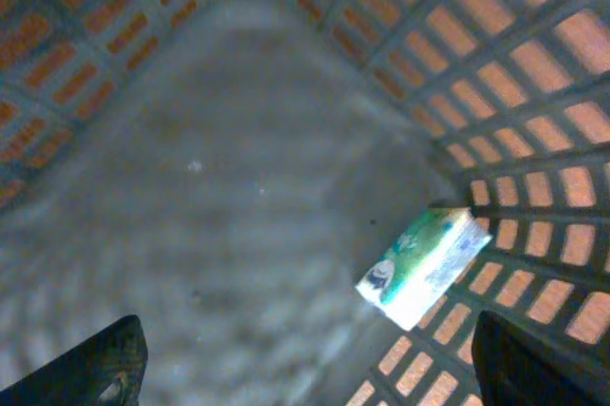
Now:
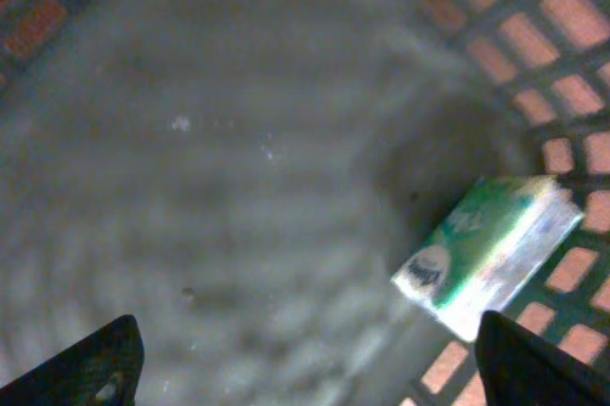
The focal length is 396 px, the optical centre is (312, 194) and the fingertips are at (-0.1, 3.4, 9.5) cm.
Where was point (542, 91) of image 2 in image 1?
[464, 145]
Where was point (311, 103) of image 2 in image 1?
[294, 151]
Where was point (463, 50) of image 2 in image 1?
[407, 113]
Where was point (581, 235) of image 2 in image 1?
[492, 252]
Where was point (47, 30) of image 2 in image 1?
[102, 99]
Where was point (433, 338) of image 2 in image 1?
[388, 333]
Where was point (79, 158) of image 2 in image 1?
[118, 191]
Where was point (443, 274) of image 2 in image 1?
[388, 280]
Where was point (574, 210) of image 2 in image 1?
[483, 234]
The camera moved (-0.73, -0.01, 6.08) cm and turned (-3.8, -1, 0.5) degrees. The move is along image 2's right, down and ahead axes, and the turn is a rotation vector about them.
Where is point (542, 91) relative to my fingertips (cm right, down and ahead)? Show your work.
In image 1: (464, 145)
Lens distortion: small
Corrected for the turn = (464, 145) rotated by (3.8, 1, -0.5) degrees = (473, 116)
Parallax in x = 473 - 542 = -69 px
Pixels from centre = 473 - 312 = 161 px
Depth = (focal length × move right - pixels from centre × move ahead) / parallax = (396 × (-0.73) - 161 × 6.08) / (-69) = (-289.08 - 978.88) / (-69) = -1267.96 / (-69) = 18.4 cm
Right of the camera = (x - centre x) × depth / focal length = (542 - 312) × 18.4 / 396 = 10.7 cm
Down from the camera = (y - centre y) × depth / focal length = (91 - 194) × 18.4 / 396 = -4.8 cm
Offset = (right, down, depth) - fingertips = (10.7, -4.8, 18.4) - (-0.1, 3.4, 9.5) = (10.8, -8.2, 8.9) cm
If I closed now, would that point be between the fingertips? no
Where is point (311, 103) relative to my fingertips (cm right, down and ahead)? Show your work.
In image 1: (294, 151)
Lens distortion: small
Corrected for the turn = (294, 151) rotated by (3.8, 1, -0.5) degrees = (300, 124)
Parallax in y = 124 - 103 = 21 px
Pixels from centre = 124 - 194 = -70 px
Depth = (focal length × move down - pixels from centre × move ahead) / parallax = (396 × (-0.01) - (-70) × 6.08) / 21 = (-3.96 - (-425.6)) / 21 = 421.64 / 21 = 20.1 cm
Right of the camera = (x - centre x) × depth / focal length = (311 - 312) × 20.1 / 396 = -0.1 cm
Down from the camera = (y - centre y) × depth / focal length = (103 - 194) × 20.1 / 396 = -4.6 cm
Offset = (right, down, depth) - fingertips = (-0.1, -4.6, 20.1) - (-0.1, 3.4, 9.5) = (0.0, -8.0, 10.6) cm
If I closed now, would that point be between the fingertips? no
